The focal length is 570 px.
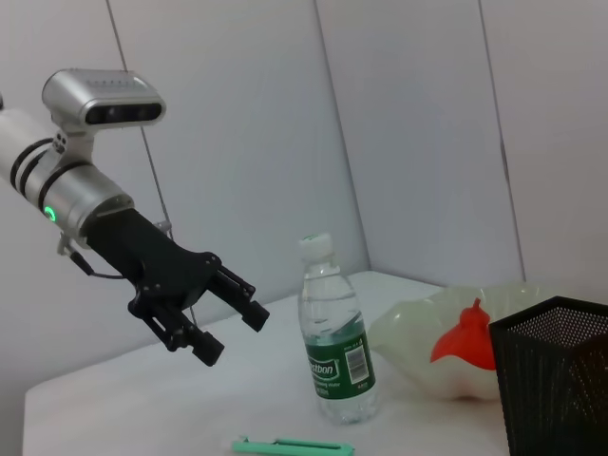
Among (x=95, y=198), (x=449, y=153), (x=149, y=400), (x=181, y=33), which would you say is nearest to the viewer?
(x=95, y=198)

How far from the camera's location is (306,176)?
3.387 ft

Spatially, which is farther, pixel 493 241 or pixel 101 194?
pixel 493 241

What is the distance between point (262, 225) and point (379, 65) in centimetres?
33.4

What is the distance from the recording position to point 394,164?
0.921 meters

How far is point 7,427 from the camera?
851 mm

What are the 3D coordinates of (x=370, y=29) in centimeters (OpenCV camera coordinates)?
(9.0, -30.3, 88.0)

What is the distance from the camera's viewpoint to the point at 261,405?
0.621m

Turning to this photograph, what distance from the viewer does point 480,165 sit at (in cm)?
74.3

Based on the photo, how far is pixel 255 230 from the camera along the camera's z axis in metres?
1.003

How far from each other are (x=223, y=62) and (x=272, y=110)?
0.112m

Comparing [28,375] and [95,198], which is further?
[28,375]

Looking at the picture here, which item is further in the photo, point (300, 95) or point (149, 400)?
point (300, 95)

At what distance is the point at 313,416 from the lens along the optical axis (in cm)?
57.2

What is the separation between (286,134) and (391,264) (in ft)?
0.970

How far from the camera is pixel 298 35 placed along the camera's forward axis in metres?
1.003

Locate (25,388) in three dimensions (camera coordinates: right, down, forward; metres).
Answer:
(-0.421, 0.234, 0.856)

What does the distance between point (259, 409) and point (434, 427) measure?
0.195 meters

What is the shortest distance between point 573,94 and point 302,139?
0.517 m

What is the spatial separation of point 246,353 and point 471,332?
355mm

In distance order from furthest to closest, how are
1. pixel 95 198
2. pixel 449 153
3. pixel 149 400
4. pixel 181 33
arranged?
pixel 181 33 → pixel 449 153 → pixel 149 400 → pixel 95 198

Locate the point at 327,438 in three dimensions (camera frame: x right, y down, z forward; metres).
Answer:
(0.015, 0.191, 0.527)

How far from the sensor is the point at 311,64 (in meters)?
1.017
